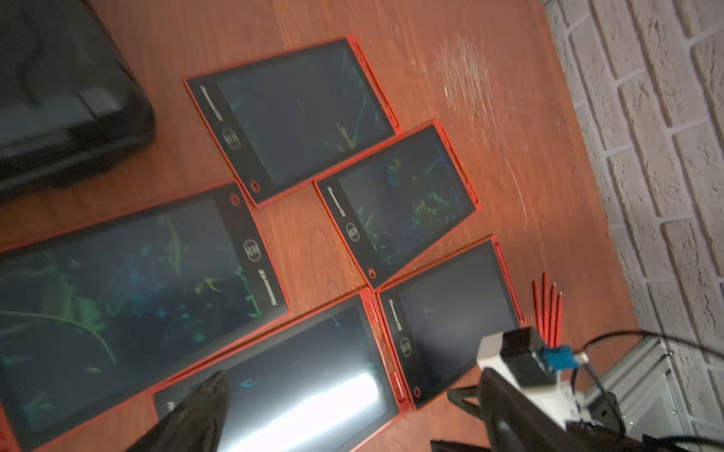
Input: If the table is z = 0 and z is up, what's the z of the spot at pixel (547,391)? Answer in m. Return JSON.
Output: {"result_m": 0.135}
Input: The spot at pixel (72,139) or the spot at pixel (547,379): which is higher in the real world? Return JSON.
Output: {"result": "spot at pixel (547,379)"}
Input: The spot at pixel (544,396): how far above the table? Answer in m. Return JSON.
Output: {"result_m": 0.134}
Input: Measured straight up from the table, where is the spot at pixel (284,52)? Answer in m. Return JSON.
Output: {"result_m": 0.000}
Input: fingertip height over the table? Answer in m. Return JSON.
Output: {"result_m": 0.189}
